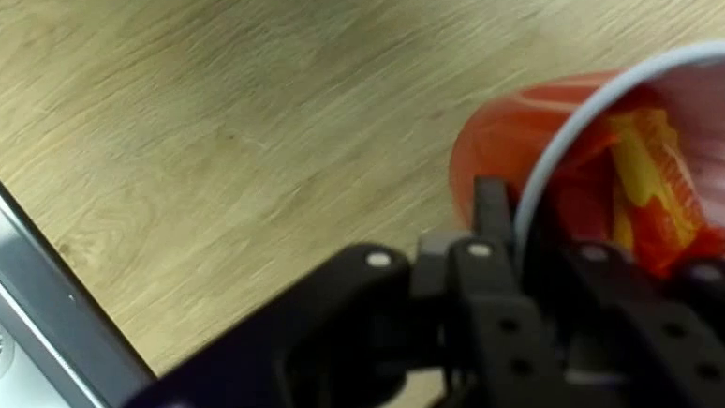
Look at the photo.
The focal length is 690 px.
- closer to viewer the point at (x=0, y=397) vs the point at (x=410, y=231): point at (x=410, y=231)
- camera range to the point at (x=633, y=269) (inches): 4.9
- point-to-point distance the point at (x=268, y=35)–the point at (x=646, y=298) (inches): 12.7
- sensor-to-point at (x=59, y=341) distance (inches): 20.5
- camera depth of the point at (x=646, y=298) (inches): 4.3
